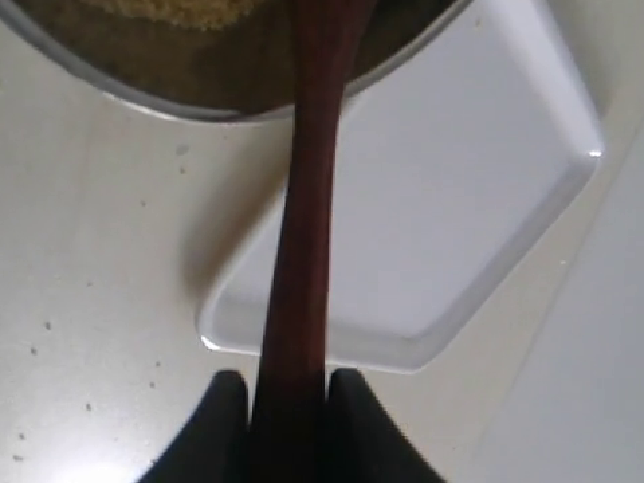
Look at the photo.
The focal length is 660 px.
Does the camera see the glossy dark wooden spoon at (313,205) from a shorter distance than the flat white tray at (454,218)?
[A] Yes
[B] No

A

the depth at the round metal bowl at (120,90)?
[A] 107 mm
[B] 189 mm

A

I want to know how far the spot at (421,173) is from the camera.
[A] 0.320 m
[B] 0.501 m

A

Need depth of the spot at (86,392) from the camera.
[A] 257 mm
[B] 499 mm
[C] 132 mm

A

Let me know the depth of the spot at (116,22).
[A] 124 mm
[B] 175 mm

A

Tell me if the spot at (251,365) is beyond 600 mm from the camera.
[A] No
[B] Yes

A

